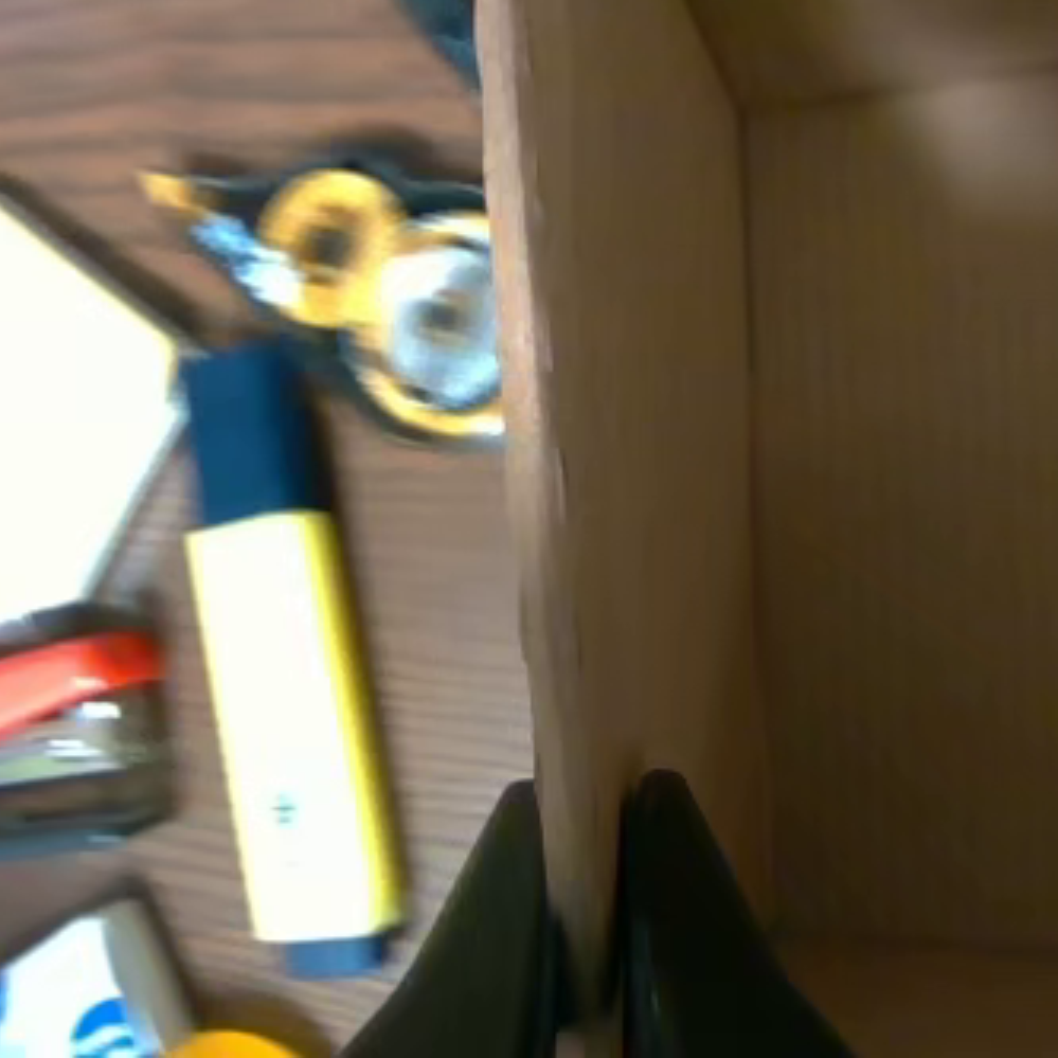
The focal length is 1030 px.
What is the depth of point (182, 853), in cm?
20.8
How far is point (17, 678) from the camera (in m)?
0.201
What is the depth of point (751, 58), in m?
0.145
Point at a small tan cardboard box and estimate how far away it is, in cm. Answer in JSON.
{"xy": [1046, 233], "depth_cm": 15.0}
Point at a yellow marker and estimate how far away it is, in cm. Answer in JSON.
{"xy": [284, 662], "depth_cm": 18.4}
